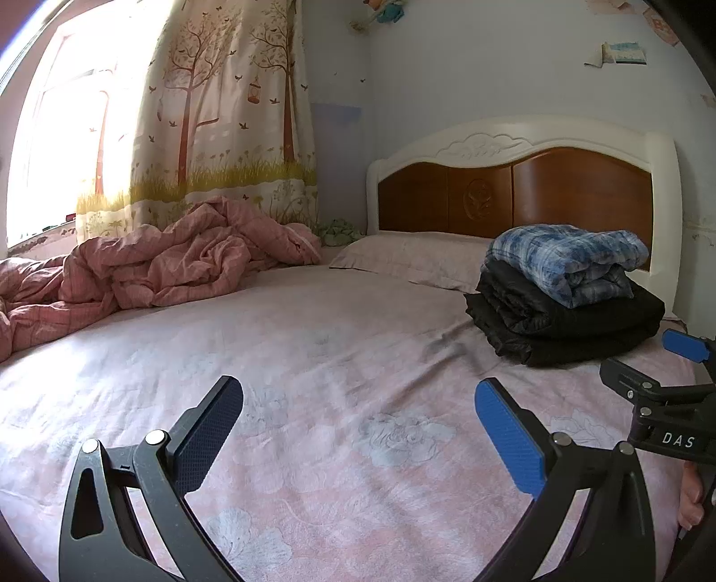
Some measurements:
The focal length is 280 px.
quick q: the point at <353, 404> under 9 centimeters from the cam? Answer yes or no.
no

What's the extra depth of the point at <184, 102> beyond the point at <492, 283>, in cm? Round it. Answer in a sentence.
My estimate is 52 centimeters.

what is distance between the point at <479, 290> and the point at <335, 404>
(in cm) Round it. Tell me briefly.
Just about 27 centimeters.

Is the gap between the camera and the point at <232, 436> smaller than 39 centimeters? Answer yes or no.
yes

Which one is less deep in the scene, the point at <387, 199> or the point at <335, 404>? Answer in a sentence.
The nearer one is the point at <335, 404>.

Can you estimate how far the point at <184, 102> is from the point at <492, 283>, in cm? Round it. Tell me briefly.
Roughly 146 centimeters.

